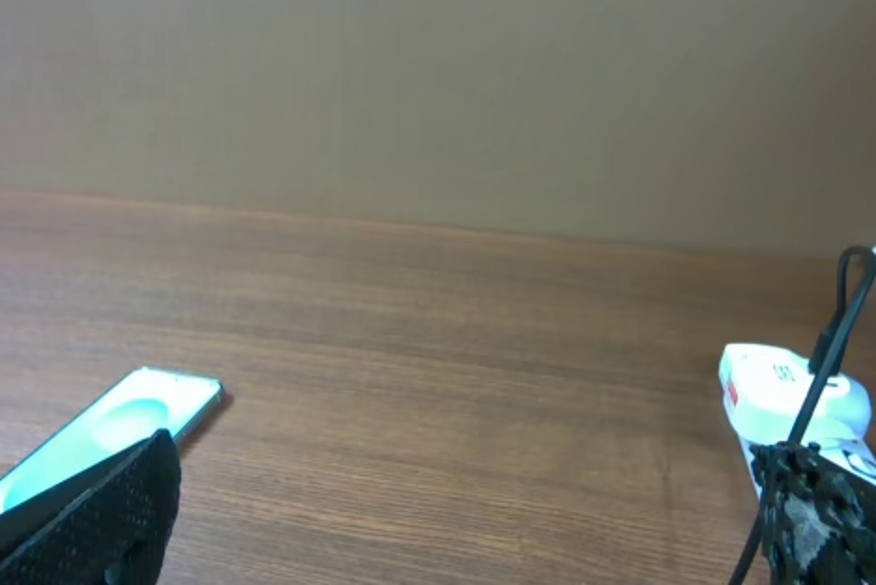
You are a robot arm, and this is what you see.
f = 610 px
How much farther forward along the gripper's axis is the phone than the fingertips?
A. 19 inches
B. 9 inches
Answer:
B
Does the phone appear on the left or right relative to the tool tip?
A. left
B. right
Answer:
A
